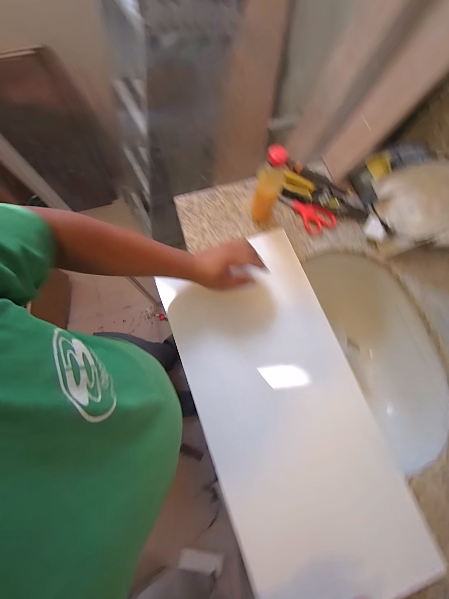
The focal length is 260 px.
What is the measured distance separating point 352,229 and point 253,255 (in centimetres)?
26.7

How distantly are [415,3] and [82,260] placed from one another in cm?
74.5

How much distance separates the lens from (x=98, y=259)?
1.366 ft

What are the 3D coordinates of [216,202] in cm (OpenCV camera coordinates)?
(-2.1, -23.5, 61.3)

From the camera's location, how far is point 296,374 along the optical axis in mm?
488

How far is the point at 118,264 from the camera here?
0.43 metres

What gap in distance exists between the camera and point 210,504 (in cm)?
118.1

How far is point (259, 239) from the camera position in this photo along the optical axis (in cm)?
56.6

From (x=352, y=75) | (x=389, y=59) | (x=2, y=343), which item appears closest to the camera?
(x=2, y=343)

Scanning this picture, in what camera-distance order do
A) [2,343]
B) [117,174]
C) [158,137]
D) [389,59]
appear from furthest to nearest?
[117,174] → [158,137] → [389,59] → [2,343]

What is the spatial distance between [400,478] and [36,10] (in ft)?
4.01

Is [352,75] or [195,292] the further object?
[352,75]

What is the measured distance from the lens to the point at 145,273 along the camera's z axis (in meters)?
0.46

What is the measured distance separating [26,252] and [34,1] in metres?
0.65

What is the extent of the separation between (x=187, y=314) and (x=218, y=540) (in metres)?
1.18

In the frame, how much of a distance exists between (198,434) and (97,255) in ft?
3.62

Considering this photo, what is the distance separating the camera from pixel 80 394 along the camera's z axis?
0.745 feet

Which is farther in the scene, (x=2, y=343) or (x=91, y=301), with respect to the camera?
(x=91, y=301)

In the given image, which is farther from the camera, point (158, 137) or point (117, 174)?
point (117, 174)

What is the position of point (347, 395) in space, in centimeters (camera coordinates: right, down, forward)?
(25.6, 19.8, 54.2)

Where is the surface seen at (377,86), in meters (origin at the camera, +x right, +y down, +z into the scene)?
(0.310, -0.434, 0.516)

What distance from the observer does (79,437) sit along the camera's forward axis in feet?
0.70

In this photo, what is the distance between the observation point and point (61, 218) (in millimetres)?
363
